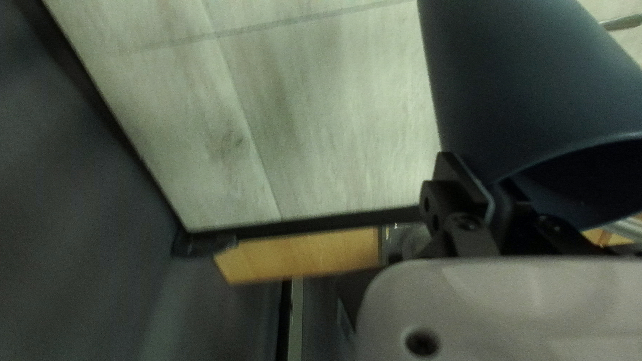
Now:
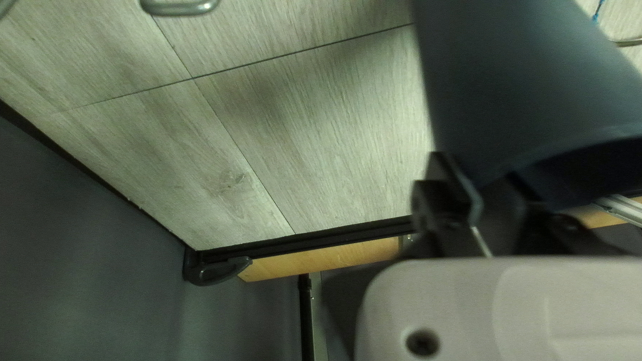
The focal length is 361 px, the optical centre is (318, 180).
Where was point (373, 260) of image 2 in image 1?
[354, 267]
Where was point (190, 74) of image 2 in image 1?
[215, 30]
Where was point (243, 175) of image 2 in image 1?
[242, 139]
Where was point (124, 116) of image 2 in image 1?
[157, 63]
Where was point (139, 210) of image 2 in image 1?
[146, 174]
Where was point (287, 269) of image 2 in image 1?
[269, 267]
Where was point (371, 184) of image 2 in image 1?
[352, 163]
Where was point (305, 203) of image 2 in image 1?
[293, 178]
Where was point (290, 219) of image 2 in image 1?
[278, 198]
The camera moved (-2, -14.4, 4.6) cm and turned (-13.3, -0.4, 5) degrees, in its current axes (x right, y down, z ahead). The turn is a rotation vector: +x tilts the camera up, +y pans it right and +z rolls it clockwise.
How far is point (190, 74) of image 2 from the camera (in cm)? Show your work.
Match in image 1: (215, 30)
Lens distortion: small
Corrected for the turn = (215, 30) rotated by (13.3, 0.4, -5) degrees = (186, -69)
Disparity in y = -69 - 74 = -143 px
Pixels from centre = -69 - 180 = -249 px
Depth = (focal length * move down - pixels from centre * move ahead) / disparity = (361 * (-14.4) - (-249) * 4.6) / (-143) = (-5198.4 - (-1145.4)) / (-143) = -4053 / (-143) = 28.3 cm
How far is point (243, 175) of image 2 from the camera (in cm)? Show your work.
Match in image 1: (242, 139)
Lens distortion: small
Corrected for the turn = (242, 139) rotated by (13.3, 0.4, -5) degrees = (233, 58)
Disparity in y = 58 - 175 = -117 px
Pixels from centre = 58 - 180 = -122 px
Depth = (focal length * move down - pixels from centre * move ahead) / disparity = (361 * (-14.4) - (-122) * 4.6) / (-117) = (-5198.4 - (-561.2)) / (-117) = -4637.2 / (-117) = 39.6 cm
